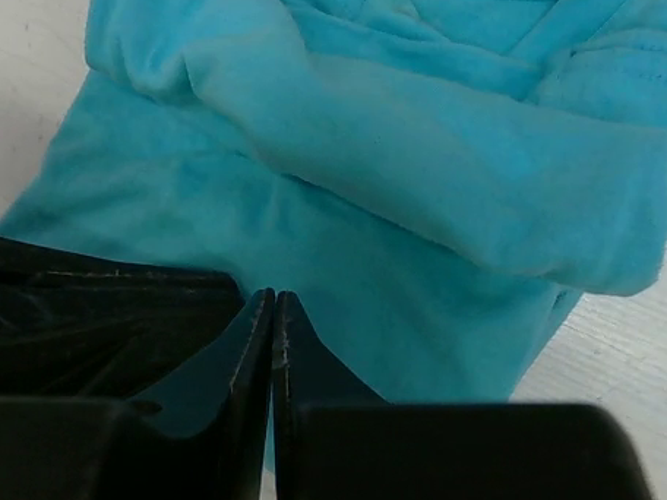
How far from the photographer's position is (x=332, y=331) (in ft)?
0.57

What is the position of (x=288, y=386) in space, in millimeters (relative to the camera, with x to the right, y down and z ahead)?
(-7, 21, 87)

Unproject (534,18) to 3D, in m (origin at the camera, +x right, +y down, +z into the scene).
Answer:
(0.071, -0.082, 0.204)

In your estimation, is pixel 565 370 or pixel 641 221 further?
pixel 565 370

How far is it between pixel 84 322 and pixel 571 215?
118 mm

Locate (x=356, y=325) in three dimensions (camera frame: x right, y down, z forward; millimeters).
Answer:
(7, 23, 174)

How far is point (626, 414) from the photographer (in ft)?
0.66

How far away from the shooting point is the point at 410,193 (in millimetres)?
142

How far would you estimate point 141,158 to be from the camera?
197 millimetres

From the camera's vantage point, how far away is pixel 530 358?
176mm

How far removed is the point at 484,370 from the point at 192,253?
0.10 m

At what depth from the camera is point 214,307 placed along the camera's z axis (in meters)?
0.17

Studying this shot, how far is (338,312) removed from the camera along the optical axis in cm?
17.5

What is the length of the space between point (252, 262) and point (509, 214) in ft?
0.27

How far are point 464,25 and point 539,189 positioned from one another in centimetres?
9.3

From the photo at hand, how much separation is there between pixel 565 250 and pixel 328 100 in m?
0.07

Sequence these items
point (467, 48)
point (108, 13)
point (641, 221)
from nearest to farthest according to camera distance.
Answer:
point (641, 221), point (108, 13), point (467, 48)

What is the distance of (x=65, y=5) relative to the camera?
23.7 cm

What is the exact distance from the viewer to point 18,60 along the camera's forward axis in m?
0.24

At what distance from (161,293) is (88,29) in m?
0.09

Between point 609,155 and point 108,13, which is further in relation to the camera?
point 108,13

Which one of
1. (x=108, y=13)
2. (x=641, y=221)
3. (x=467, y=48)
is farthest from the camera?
(x=467, y=48)

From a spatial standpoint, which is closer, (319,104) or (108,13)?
(319,104)
